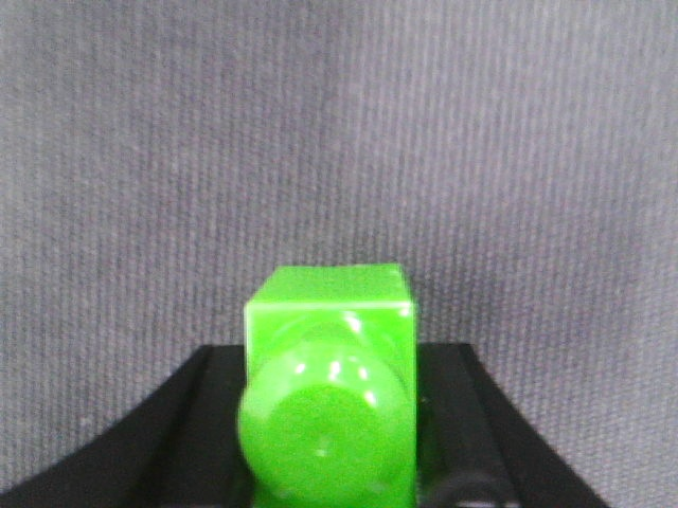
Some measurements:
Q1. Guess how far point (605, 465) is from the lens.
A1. Approx. 5.5 in.

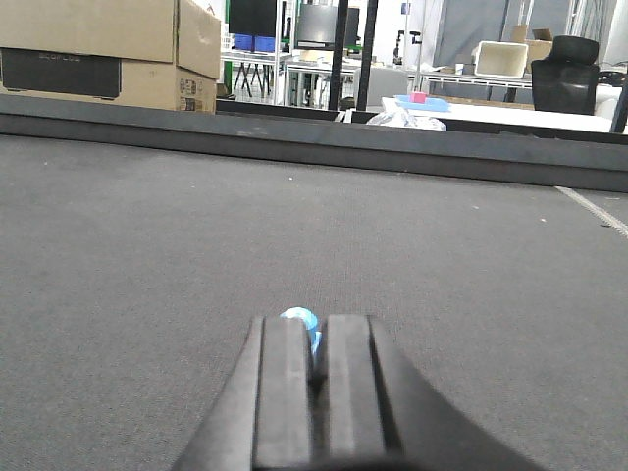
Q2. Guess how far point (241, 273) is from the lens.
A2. Approx. 19.5 in.

